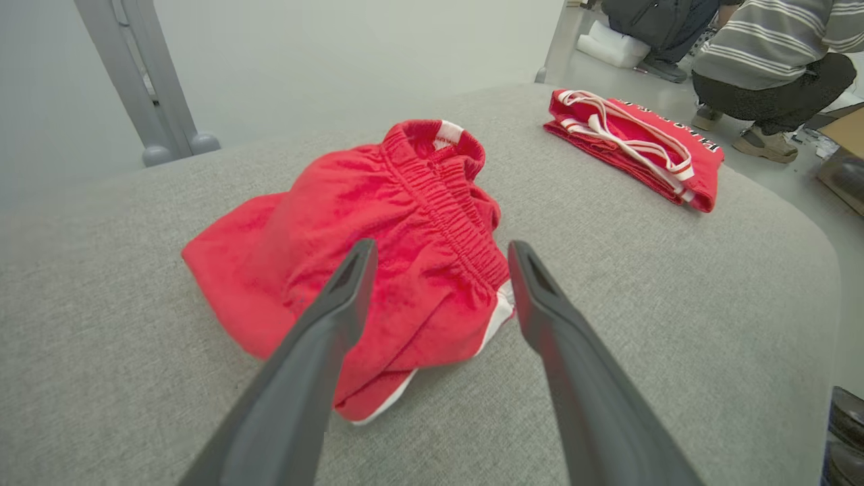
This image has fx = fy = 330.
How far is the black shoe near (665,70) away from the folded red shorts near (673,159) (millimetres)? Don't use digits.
Two thousand three hundred eighty-eight millimetres

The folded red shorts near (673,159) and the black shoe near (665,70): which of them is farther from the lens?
The black shoe

